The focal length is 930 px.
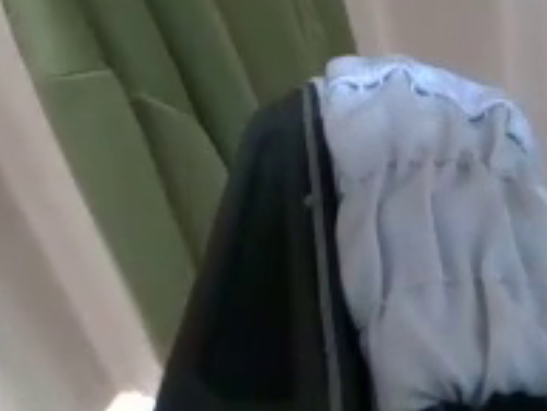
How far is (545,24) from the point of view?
2.808ft

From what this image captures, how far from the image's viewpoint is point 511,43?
33.84 inches

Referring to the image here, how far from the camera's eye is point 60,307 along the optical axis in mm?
938

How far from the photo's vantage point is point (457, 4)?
815mm

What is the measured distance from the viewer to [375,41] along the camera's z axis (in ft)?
2.68
